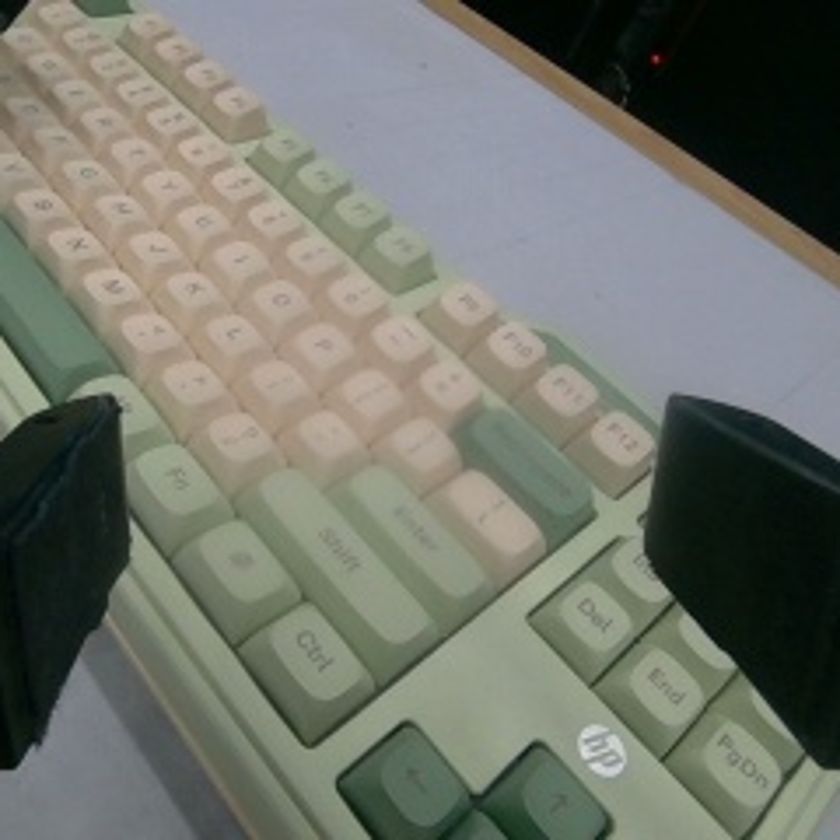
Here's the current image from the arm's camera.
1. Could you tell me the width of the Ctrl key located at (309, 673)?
I'd put it at 0.017 m.
